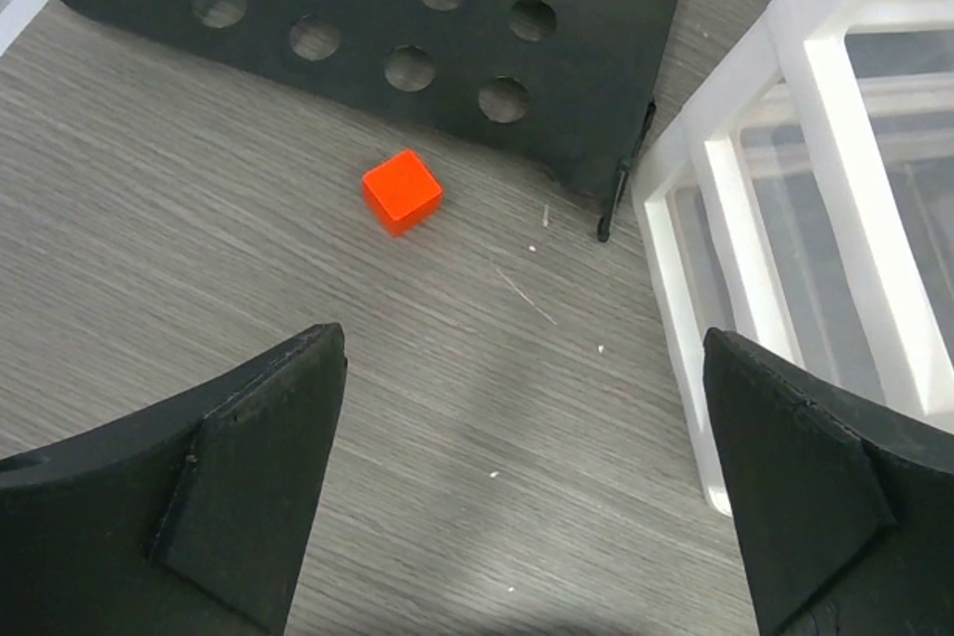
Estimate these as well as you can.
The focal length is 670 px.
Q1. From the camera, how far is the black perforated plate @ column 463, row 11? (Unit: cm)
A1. roughly 32.6cm

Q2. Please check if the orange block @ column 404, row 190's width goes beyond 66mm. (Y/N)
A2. N

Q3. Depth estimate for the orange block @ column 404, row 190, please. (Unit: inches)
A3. roughly 11.0in

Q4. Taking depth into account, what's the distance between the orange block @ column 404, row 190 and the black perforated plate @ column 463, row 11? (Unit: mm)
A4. roughly 105mm

